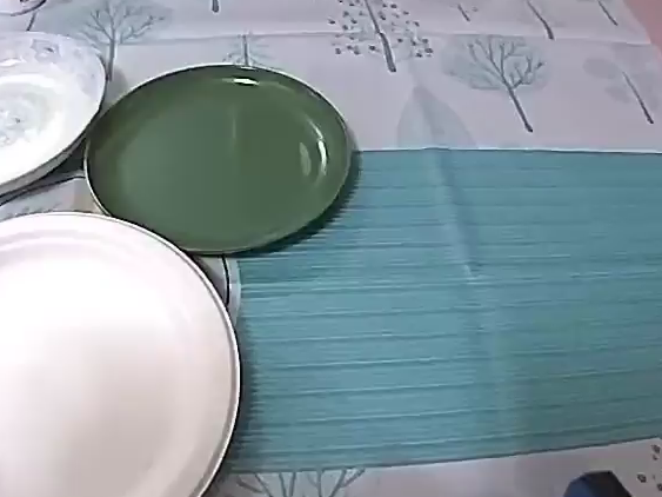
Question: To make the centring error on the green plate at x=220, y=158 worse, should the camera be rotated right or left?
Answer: Right

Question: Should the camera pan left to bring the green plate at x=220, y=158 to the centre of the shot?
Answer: Yes

